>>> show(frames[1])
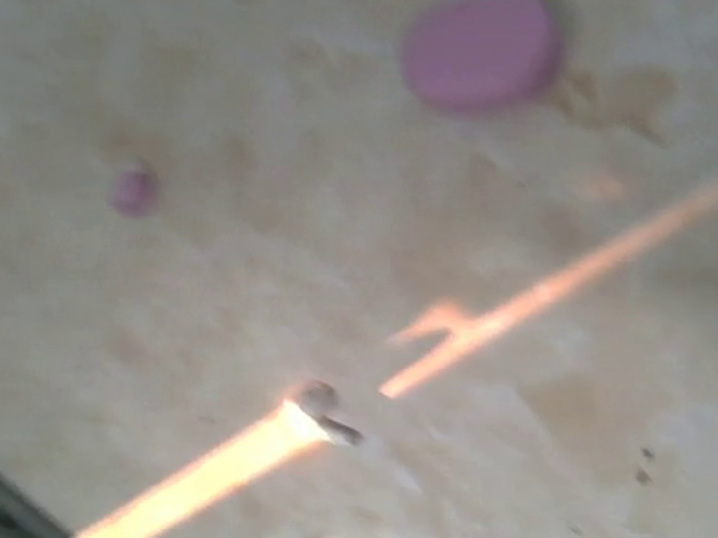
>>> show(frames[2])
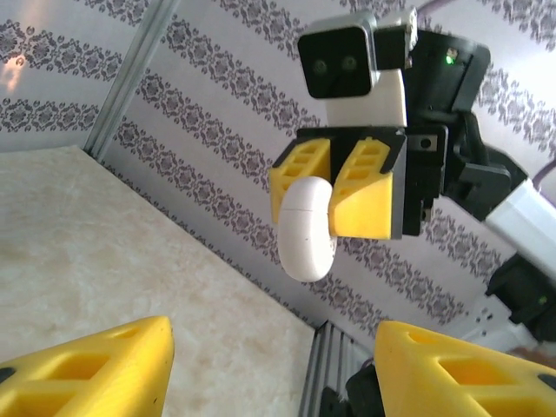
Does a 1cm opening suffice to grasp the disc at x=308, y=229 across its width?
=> no
